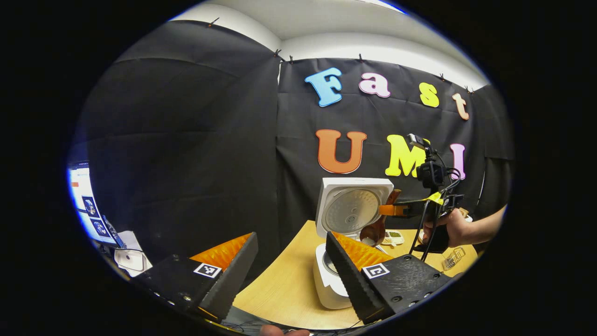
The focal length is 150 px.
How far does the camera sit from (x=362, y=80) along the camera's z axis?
2.497ft

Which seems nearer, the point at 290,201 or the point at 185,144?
the point at 185,144

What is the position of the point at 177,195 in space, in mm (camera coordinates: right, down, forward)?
(-490, 123, 456)

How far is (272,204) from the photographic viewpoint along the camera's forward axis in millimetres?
939

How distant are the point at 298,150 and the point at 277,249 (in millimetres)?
872

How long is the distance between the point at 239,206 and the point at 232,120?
1.664ft

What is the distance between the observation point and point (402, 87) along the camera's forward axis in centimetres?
66.8

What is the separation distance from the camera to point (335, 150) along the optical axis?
876 mm

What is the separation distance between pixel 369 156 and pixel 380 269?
870 mm

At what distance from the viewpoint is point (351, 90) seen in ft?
2.618

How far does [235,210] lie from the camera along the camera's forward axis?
0.708 m

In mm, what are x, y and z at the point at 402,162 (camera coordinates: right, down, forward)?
(655, -47, 758)

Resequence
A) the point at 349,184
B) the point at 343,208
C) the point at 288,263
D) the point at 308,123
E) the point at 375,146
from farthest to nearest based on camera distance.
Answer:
the point at 308,123 → the point at 375,146 → the point at 288,263 → the point at 343,208 → the point at 349,184

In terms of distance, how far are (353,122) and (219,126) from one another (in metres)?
0.750

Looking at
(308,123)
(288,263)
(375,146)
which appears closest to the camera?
(288,263)

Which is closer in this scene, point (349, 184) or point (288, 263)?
point (349, 184)

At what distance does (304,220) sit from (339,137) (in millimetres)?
652

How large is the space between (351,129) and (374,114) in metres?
0.197

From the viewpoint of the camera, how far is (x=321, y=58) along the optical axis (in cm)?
80.5

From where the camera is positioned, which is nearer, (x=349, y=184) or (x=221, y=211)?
(x=349, y=184)

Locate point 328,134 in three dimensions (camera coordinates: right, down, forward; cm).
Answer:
(19.1, -24.5, 87.6)

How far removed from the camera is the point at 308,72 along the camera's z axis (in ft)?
2.783

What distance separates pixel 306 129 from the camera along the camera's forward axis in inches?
35.59
